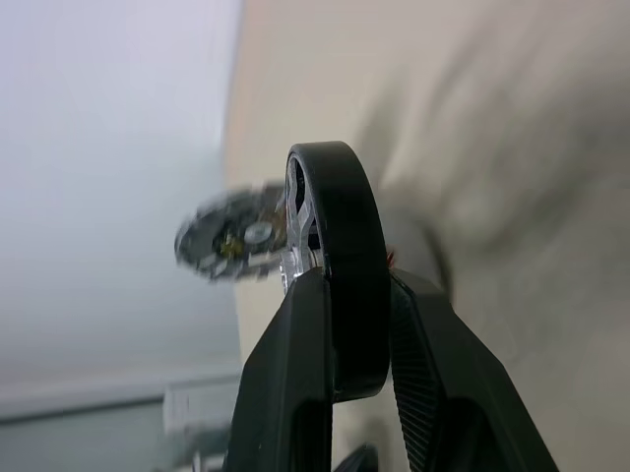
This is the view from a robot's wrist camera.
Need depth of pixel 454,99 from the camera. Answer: 17.8 cm.
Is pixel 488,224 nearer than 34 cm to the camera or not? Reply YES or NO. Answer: YES.
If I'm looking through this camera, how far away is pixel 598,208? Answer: 11.7 cm.
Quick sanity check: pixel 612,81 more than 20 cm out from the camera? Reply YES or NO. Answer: NO.
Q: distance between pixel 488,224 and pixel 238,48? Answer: 69.4 cm.
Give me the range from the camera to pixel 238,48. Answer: 72.2 cm.
